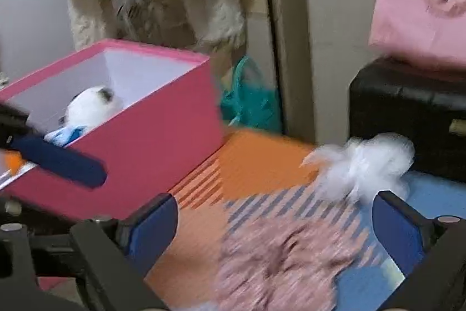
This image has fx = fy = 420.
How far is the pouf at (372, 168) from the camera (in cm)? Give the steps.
Real size ≈ 8.8 cm
Endpoints: (315, 177), (412, 163)
Size in the image = √((412 - 315)² + (177 - 163)²) = 98 px
Depth = focal length · real size / size in the image = 420 · 8.8 / 98 = 37.7 cm
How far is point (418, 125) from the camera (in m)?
0.863
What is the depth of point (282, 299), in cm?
27.4
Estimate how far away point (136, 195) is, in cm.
37.2
